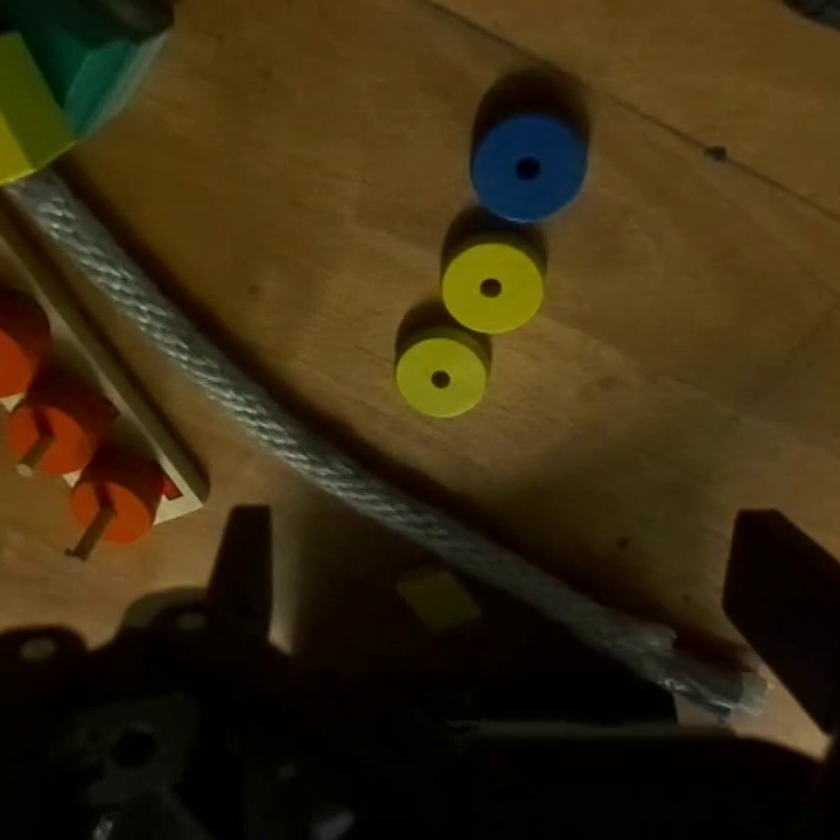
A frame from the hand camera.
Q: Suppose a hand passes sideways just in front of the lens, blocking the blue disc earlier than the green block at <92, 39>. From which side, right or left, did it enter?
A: right
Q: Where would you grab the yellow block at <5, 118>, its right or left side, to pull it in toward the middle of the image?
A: right
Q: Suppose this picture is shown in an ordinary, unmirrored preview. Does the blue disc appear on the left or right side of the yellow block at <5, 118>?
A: right
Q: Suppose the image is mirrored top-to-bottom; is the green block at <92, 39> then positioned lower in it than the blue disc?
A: yes
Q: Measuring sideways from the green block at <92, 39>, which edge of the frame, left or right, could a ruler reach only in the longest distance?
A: right
